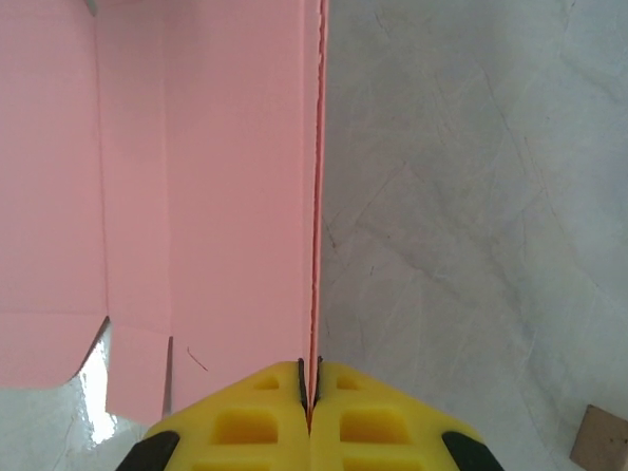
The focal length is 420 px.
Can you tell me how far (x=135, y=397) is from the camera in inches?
8.02

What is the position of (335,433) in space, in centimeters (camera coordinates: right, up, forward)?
(0.3, -3.0, 6.3)

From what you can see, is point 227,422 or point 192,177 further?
point 192,177

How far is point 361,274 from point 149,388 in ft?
0.394

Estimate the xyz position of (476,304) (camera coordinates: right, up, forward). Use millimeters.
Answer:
(84, -36, 217)

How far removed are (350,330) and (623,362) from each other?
0.467ft

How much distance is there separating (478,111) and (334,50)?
0.085 meters

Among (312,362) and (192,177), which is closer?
(312,362)

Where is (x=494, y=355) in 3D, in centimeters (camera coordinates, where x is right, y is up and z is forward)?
(9.3, -6.2, 21.5)

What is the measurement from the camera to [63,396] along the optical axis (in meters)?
0.205

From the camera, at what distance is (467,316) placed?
0.709ft

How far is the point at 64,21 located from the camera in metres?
0.203

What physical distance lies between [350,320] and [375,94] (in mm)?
121

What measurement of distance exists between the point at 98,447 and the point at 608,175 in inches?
11.84

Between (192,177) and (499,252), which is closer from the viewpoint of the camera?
(192,177)

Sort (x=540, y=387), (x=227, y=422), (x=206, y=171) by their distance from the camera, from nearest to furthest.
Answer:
(x=227, y=422), (x=206, y=171), (x=540, y=387)

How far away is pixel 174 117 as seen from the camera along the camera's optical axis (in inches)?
7.72

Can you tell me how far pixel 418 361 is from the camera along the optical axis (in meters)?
0.213

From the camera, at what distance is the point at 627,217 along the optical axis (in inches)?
8.81

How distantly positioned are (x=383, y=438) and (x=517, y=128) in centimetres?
20.5

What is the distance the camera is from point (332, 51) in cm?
22.5

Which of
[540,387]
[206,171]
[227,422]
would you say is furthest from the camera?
[540,387]

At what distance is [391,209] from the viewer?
0.219 m
